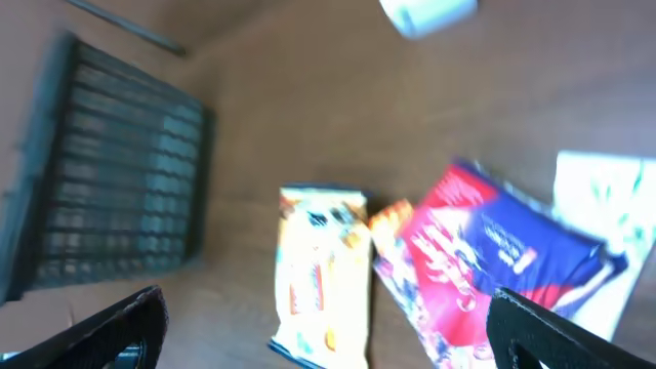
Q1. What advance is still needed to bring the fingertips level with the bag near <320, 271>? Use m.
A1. 0.229

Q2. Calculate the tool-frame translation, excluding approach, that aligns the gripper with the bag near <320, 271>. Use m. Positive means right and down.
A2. -0.007, 0.175

